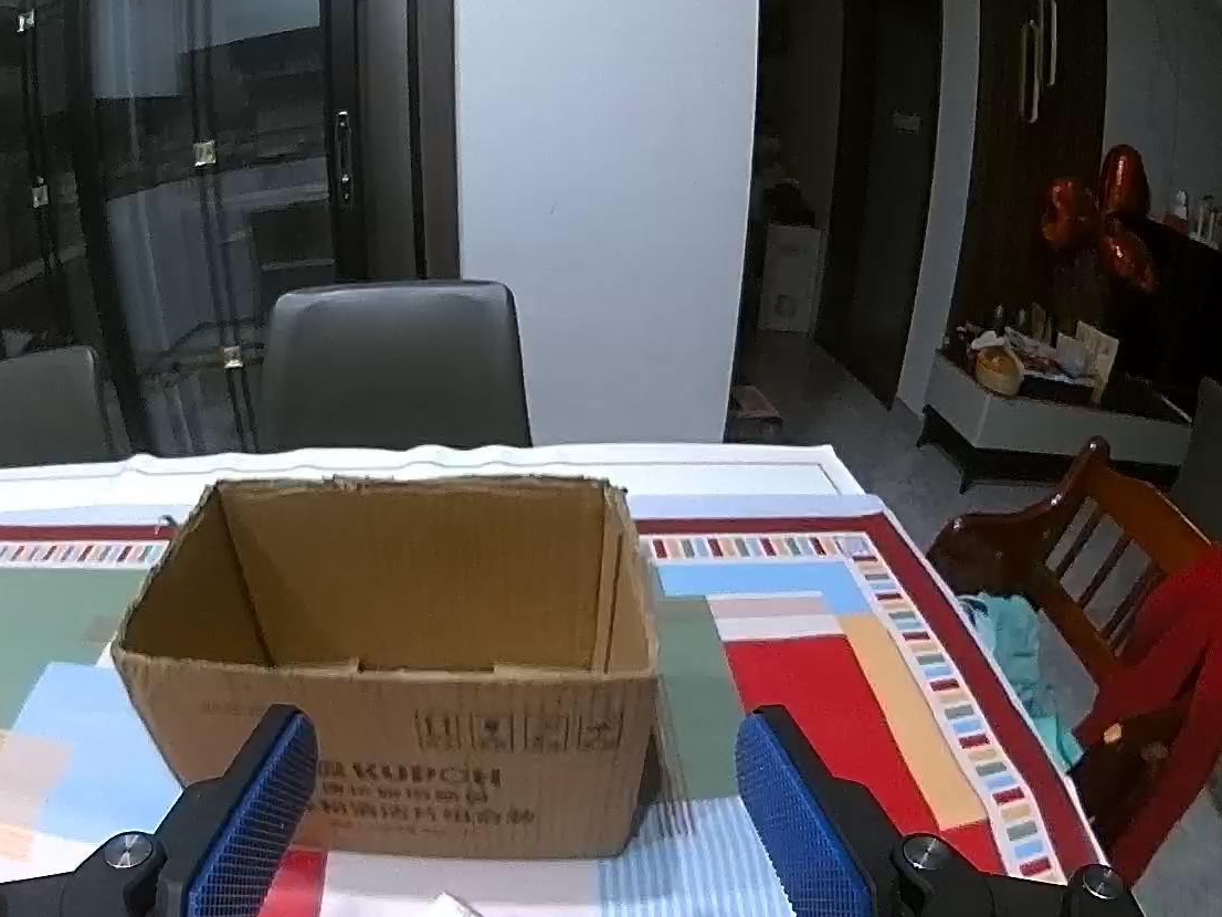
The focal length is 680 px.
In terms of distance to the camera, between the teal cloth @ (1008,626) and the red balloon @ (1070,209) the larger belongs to the red balloon.
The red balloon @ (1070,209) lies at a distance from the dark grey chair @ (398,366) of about 2375 millimeters.
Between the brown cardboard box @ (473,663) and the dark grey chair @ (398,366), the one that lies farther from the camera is the dark grey chair.
